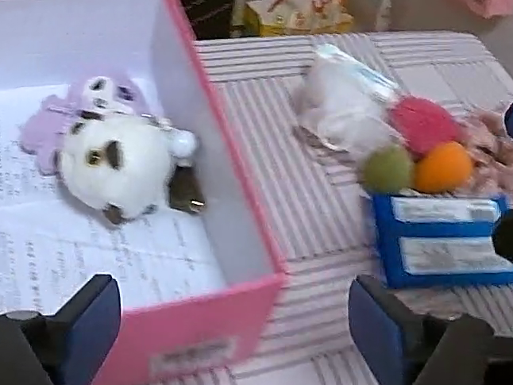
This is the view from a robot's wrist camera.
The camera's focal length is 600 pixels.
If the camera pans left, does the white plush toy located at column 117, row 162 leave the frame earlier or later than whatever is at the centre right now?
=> later
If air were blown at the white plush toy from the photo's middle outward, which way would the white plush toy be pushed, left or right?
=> left
